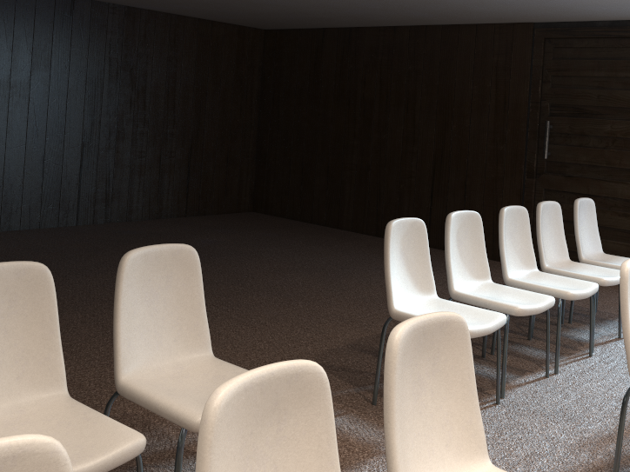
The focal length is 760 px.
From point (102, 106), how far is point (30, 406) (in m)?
6.34

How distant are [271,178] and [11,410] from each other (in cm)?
774

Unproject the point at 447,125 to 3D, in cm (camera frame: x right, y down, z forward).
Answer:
(145, -119, 823)

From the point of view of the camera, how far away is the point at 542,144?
757 cm

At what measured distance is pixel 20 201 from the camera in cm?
783

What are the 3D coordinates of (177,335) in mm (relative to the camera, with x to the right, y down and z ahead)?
(-513, 366, 2959)

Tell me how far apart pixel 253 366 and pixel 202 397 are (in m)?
1.73

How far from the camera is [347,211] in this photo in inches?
364

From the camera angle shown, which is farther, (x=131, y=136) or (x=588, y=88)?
(x=131, y=136)

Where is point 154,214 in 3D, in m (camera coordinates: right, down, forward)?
(-1.90, -0.26, 9.13)

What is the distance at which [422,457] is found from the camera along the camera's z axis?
84.2 inches

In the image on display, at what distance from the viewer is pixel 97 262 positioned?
665 cm

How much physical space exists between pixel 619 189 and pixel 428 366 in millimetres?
5598

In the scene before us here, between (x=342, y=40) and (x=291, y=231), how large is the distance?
2.40 metres

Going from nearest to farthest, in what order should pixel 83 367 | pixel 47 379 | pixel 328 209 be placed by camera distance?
pixel 47 379
pixel 83 367
pixel 328 209

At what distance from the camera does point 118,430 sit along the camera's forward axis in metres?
2.33

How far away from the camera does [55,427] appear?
93.3 inches

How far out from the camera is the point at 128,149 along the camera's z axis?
342 inches

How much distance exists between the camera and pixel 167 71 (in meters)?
8.89

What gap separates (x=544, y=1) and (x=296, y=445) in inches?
210

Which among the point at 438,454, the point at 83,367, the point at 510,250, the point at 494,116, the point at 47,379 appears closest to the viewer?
the point at 438,454

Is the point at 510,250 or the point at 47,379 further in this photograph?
the point at 510,250

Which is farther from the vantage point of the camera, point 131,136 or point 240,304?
point 131,136
